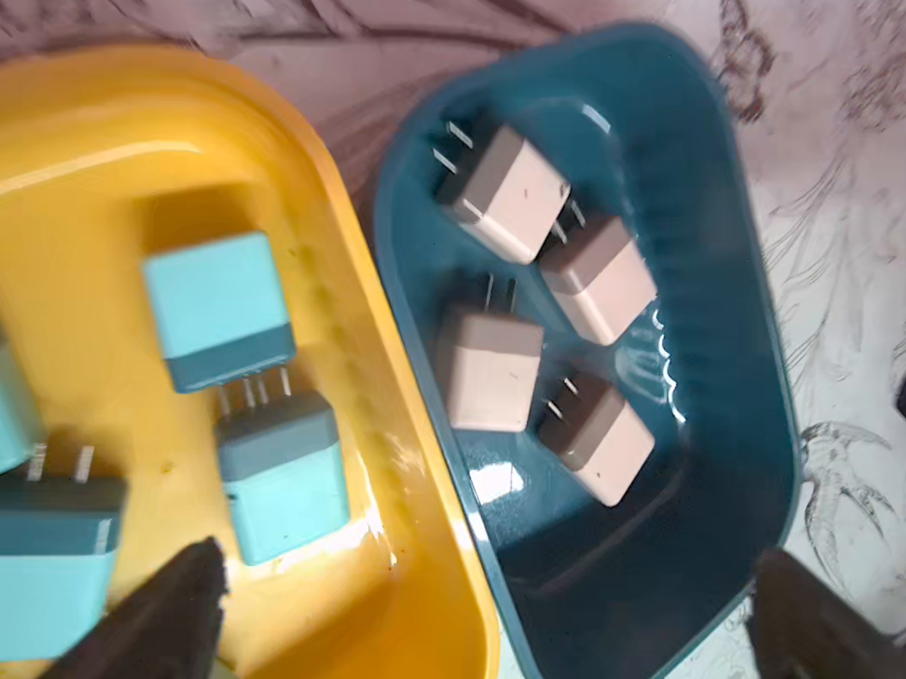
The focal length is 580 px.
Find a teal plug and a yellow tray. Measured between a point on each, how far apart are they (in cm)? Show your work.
Teal plug: at (217, 287), depth ≈ 19.0 cm
Yellow tray: at (4, 183), depth ≈ 18.5 cm
Offset in the image plane ≈ 7.3 cm
Depth offset = 19.0 - 18.5 = 0.5 cm
Total distance = sqrt(offset in the image plane^2 + depth offset^2) = sqrt(7.3^2 + 0.5^2) = 7.3 cm
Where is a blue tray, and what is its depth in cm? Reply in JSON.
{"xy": [617, 584], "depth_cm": 28.7}
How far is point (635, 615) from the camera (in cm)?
27.3
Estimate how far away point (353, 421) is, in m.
0.24
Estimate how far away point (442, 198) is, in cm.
24.3
